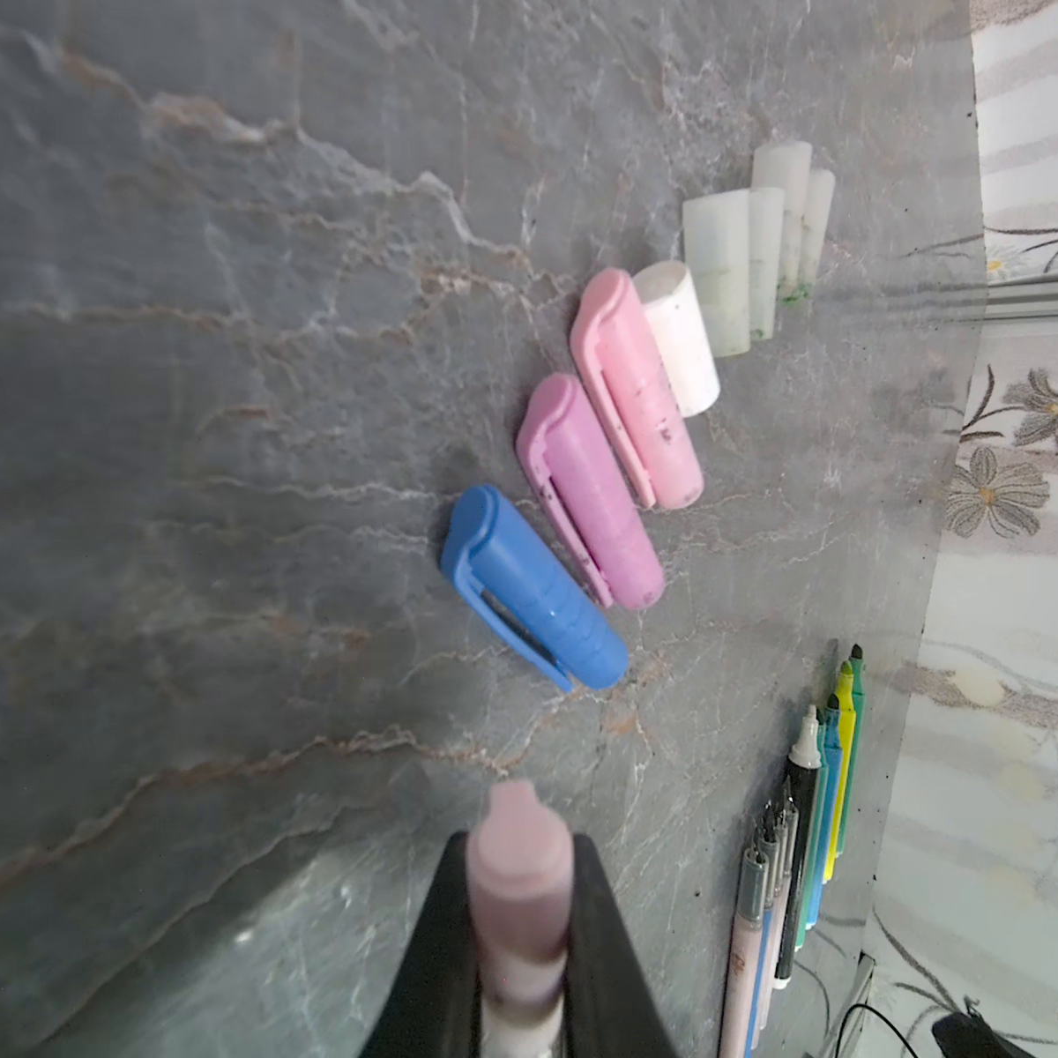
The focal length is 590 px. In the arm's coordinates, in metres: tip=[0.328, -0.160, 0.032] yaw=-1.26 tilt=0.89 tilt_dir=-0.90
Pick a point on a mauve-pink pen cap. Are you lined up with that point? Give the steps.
Mauve-pink pen cap: at (567, 457)
Spot straight below the gripper: (422, 801)
Gap right in the picture ≈ 0.028 m
Gap up in the picture ≈ 0.058 m
Picture right, in the arm's axes = (cos(yaw), sin(yaw)) = (cos(-1.26), sin(-1.26)) = (0.306, -0.952)
Picture up, in the arm's axes = (-sin(yaw), cos(yaw)) = (0.952, 0.306)
Move = gap right × picture right + gap up × picture up = 0.028 × (0.306, -0.952) + 0.058 × (0.952, 0.306) = (0.064, -0.009) m
Goal = tip + move = (0.328, -0.160) + (0.064, -0.009) = (0.392, -0.169) m
Distance to move = √(0.064² + (-0.009)²) = 0.065 m
Lined up (within 0.02 m)? 0.065 ≥ 0.02, so no
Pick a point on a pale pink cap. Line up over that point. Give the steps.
Pale pink cap: at (519, 853)
Spot straight below the gripper: (422, 801)
Gap right in the picture ≈ -0.014 m (as if seen from straight overhead; perspective puts the point's pixel right of the landing spot)
Gap up in the picture ≈ 0.017 m (as if seen from straight overhead; perspective puts the point's pixel below the landing spot)
Picture right, in the arm's axes = (cos(yaw), sin(yaw)) = (cos(-1.26), sin(-1.26)) = (0.306, -0.952)
Picture up, in the arm's axes = (-sin(yaw), cos(yaw)) = (0.952, 0.306)
Move = gap right × picture right + gap up × picture up = -0.014 × (0.306, -0.952) + 0.017 × (0.952, 0.306) = (0.012, 0.019) m
Goal = tip + move = (0.328, -0.160) + (0.012, 0.019) = (0.340, -0.141) m
Distance to move = √(0.012² + 0.019²) = 0.022 m
Already lined up (within 0.02 m)? 0.022 ≥ 0.02, so no
